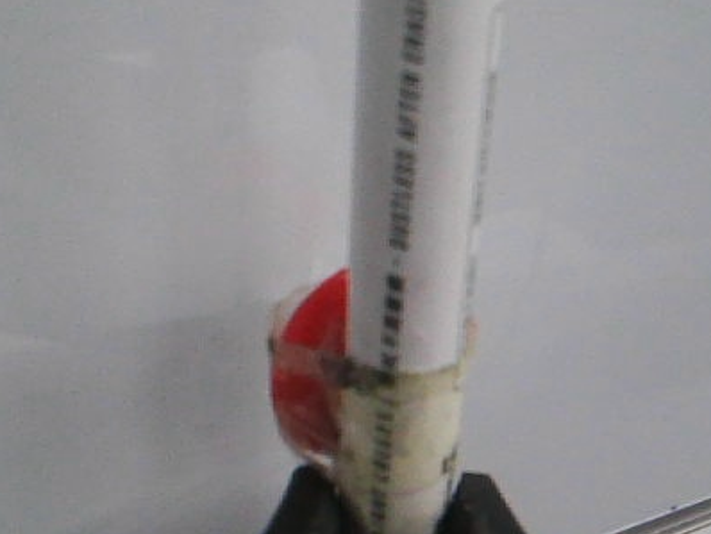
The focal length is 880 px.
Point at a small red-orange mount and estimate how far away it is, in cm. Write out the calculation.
Position in the image: (306, 393)
Endpoints: (301, 451), (314, 287)
Size in the image = √((314 - 301)² + (451 - 287)²) = 165 px
Real size ≈ 2.1 cm
Distance = focal length · real size / size in the image = 880 · 2.1 / 165 = 11.2 cm
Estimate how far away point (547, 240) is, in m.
0.170
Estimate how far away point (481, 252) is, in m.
0.163
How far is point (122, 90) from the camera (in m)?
0.120
